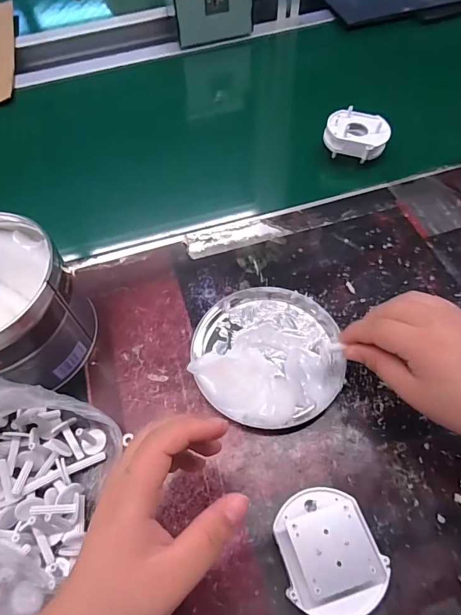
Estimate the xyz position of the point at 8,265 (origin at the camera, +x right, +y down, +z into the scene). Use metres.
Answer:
(-0.194, -0.037, 0.336)

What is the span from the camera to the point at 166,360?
353 millimetres

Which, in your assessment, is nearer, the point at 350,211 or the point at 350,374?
the point at 350,374

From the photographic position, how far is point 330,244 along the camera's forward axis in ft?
1.36

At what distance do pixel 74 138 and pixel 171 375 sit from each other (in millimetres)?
605

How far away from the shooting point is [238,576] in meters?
0.27

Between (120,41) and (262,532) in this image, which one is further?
(120,41)

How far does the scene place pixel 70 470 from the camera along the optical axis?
29.3cm

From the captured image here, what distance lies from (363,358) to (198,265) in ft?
0.63

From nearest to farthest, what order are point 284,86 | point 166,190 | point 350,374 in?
1. point 350,374
2. point 284,86
3. point 166,190

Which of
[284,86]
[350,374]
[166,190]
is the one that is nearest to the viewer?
[350,374]

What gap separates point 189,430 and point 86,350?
0.18m

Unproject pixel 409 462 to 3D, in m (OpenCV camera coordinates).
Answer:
(0.133, 0.116, 0.301)

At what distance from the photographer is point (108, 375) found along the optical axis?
0.34 metres

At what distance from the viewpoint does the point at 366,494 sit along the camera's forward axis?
11.44 inches

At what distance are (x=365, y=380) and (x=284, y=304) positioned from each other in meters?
0.10

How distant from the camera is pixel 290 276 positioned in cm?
39.5

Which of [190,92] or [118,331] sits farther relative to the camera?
[190,92]

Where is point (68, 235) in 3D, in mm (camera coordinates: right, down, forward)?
(-369, -162, 878)

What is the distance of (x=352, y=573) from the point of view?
229mm

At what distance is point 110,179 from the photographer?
84.4 cm

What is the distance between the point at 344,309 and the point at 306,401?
9.9 cm

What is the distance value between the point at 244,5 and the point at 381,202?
0.43m
